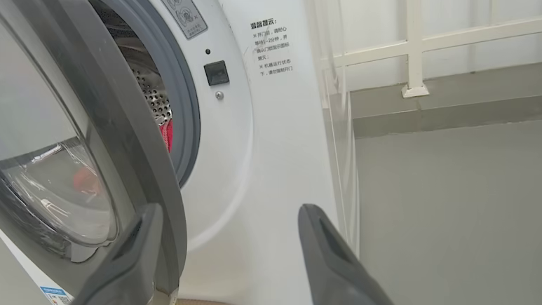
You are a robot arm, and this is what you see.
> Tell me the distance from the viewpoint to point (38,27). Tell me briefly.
14.8 centimetres from the camera.
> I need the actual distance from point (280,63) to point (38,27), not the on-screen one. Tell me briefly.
Roughly 18.2 centimetres in a straight line.
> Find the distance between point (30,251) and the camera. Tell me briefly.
About 42.6 centimetres from the camera.
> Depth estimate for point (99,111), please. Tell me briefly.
Roughly 16.4 centimetres.
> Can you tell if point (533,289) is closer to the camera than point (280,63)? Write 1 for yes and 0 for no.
0
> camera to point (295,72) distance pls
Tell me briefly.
I'd estimate 28.9 centimetres.
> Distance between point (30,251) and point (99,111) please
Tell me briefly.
They're about 39.1 centimetres apart.
